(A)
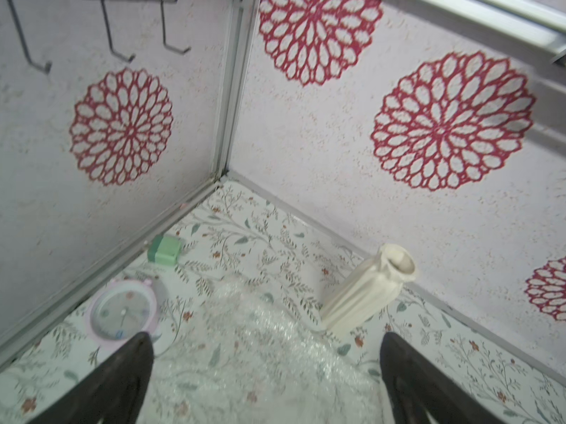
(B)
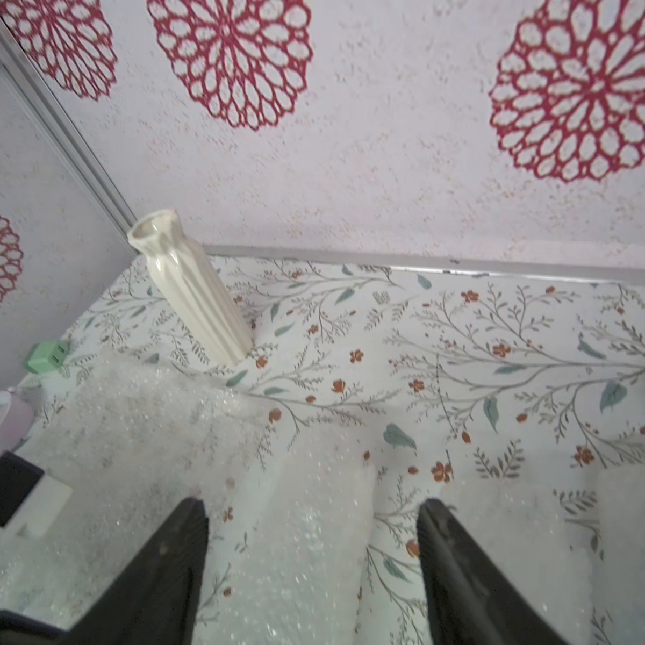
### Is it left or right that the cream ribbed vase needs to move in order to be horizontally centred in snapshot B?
Right.

